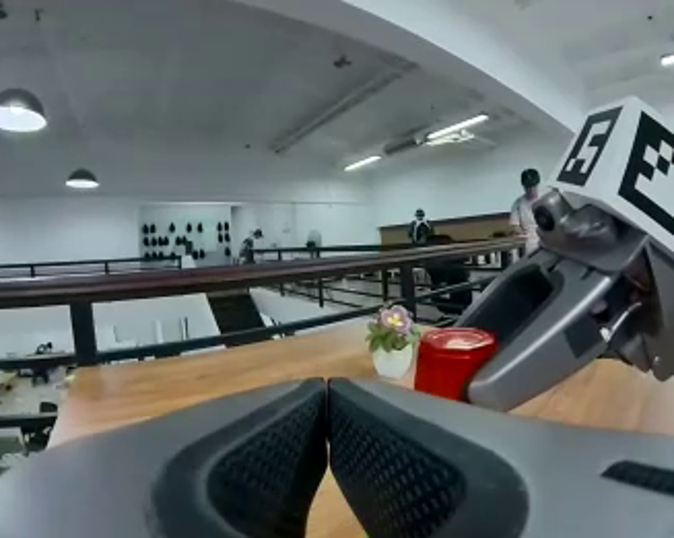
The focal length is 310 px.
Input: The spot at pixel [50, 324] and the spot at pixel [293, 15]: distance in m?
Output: About 5.78 m
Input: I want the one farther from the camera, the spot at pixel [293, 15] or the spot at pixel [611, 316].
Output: The spot at pixel [293, 15]
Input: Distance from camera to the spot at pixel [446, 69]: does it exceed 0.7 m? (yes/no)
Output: Yes
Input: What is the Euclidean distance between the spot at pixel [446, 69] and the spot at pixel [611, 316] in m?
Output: About 2.04 m
